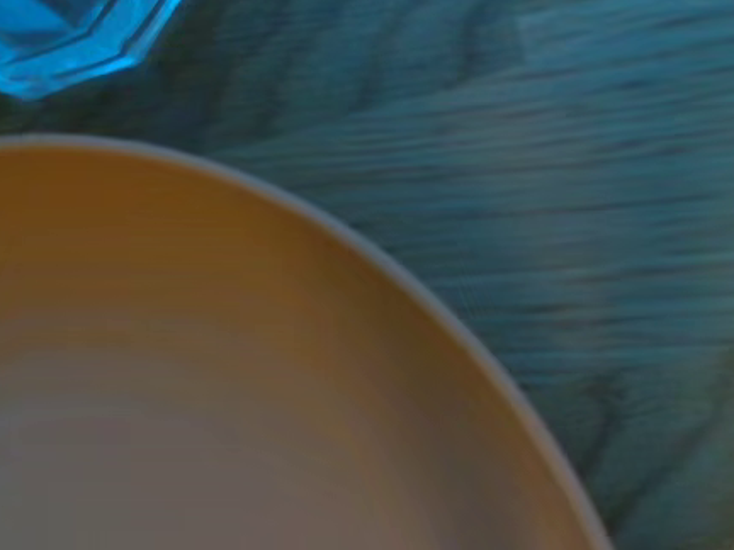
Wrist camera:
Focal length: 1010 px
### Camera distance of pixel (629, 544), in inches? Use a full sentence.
The depth of pixel (629, 544) is 5.9 in.

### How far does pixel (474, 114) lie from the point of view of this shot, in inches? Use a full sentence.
Pixel (474, 114) sits 6.5 in from the camera.

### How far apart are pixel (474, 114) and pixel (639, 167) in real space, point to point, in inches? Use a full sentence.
Between pixel (474, 114) and pixel (639, 167), the distance is 1.1 in.

